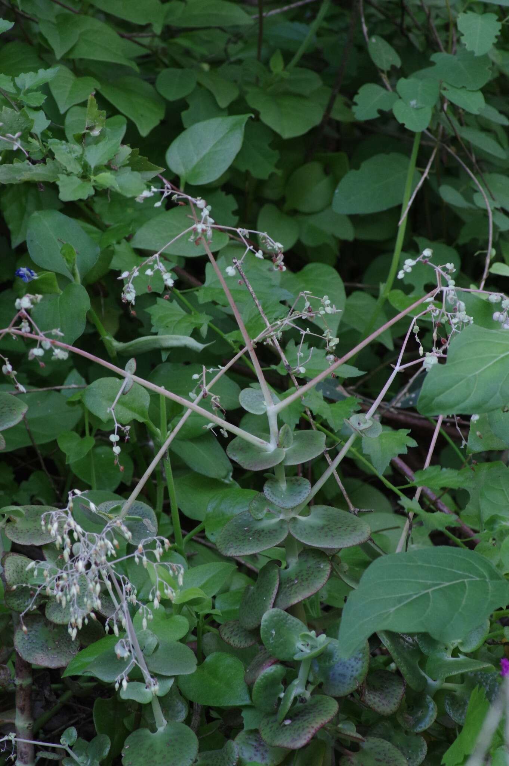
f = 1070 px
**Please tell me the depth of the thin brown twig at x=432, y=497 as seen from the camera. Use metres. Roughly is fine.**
Approximately 0.65 metres.

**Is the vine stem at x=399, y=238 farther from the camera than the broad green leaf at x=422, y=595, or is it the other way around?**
The vine stem.

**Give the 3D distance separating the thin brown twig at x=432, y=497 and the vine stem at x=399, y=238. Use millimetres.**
Approximately 171 millimetres.

